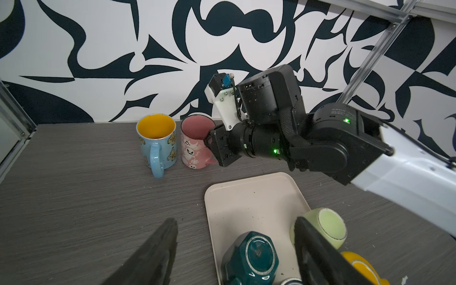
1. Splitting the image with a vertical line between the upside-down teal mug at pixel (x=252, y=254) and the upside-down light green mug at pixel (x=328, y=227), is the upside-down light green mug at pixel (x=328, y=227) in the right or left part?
right
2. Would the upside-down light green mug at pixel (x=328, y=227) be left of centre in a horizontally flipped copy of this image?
yes
